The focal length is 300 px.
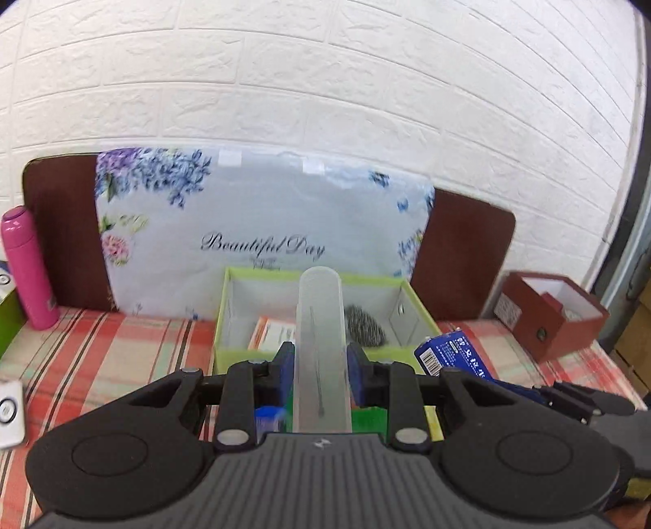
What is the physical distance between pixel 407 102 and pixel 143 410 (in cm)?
44.8

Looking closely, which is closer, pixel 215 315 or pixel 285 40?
pixel 285 40

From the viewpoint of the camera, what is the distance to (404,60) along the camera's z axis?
33.3cm

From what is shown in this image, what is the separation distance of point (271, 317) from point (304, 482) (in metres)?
0.424

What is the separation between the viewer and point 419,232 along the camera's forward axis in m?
0.454

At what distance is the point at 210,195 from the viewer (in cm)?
36.2

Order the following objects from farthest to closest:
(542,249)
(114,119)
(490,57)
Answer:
1. (542,249)
2. (490,57)
3. (114,119)

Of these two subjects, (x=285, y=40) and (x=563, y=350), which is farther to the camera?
(x=563, y=350)

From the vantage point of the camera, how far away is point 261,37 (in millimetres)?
290

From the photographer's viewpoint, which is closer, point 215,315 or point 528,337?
point 215,315

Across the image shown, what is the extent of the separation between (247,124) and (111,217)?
0.741 ft

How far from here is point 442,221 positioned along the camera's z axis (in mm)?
453

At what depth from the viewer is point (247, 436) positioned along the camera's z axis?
0.061 metres

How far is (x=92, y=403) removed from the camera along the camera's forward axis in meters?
0.266

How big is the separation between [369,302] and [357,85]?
0.331m

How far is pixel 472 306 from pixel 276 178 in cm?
45.4

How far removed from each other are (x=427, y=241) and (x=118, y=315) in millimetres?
517

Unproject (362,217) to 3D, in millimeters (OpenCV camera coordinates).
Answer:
(59, -82, 422)

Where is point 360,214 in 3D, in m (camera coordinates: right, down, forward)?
(0.055, -0.086, 0.418)

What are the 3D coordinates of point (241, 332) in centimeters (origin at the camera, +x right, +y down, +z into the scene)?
(-12.0, 8.5, 43.7)

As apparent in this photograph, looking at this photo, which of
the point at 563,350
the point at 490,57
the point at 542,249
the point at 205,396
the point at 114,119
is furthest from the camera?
the point at 542,249

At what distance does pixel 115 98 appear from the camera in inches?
11.12

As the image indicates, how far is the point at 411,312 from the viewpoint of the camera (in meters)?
0.447
